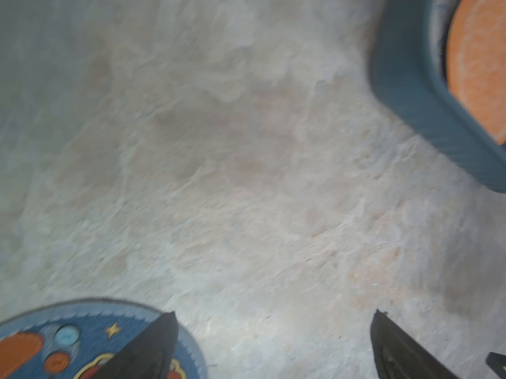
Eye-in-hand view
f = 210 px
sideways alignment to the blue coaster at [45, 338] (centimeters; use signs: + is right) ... -15.2
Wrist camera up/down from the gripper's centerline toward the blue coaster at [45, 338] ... down
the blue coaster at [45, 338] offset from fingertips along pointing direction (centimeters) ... 2.1
